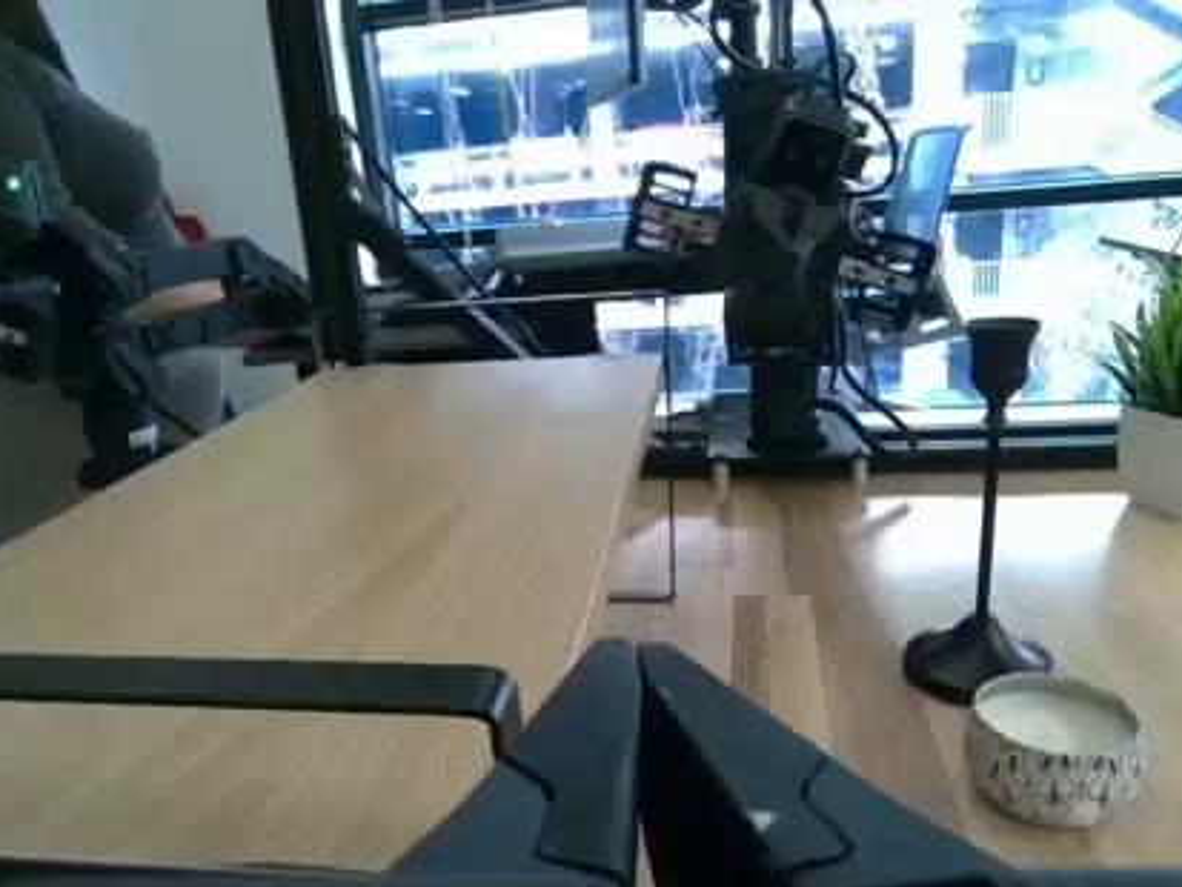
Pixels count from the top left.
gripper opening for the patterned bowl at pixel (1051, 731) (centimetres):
6
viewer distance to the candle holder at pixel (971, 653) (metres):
0.43
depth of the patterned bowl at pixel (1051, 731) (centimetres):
37
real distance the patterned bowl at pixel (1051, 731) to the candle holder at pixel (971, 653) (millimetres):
72
